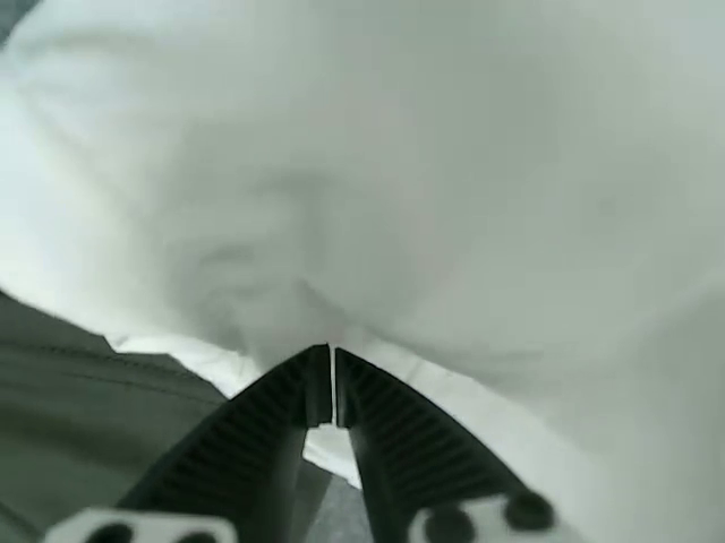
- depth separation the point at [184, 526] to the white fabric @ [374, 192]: 5 cm
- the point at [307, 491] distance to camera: 15 cm
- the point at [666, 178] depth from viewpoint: 12 cm
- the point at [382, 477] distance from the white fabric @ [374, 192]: 7 cm
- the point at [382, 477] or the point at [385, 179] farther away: the point at [385, 179]
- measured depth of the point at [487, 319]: 14 cm
